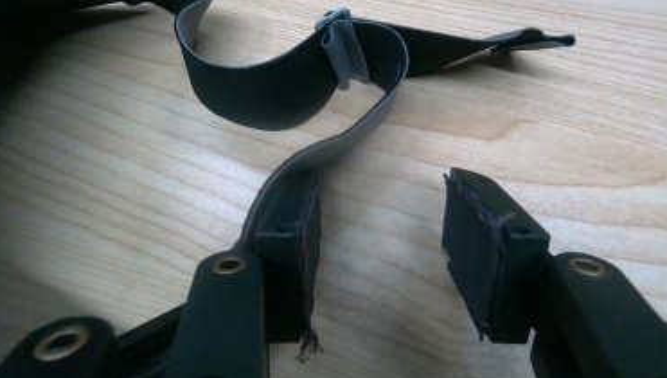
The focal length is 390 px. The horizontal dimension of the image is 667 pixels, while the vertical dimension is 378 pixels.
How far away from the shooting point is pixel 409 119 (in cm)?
13.3

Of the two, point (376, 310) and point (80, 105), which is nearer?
point (376, 310)

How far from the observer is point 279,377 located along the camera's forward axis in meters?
0.094

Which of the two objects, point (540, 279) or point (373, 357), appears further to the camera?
point (373, 357)

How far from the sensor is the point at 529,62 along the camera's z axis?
14.6cm

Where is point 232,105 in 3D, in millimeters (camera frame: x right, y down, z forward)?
(-32, -26, 124)

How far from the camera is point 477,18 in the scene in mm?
160

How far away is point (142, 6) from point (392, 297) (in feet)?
0.526

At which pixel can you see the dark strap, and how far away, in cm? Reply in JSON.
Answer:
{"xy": [279, 85], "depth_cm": 11.3}

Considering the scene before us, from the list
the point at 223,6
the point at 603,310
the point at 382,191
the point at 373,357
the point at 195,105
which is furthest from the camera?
the point at 223,6

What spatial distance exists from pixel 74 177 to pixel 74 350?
90mm

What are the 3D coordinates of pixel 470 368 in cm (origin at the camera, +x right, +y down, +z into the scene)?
(3.3, 4.3, 9.4)

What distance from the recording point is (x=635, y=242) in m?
0.109

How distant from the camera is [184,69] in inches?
5.86

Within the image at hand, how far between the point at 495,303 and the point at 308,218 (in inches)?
1.52

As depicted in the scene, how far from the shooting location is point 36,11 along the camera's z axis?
0.477 ft

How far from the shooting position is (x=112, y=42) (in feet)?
0.518
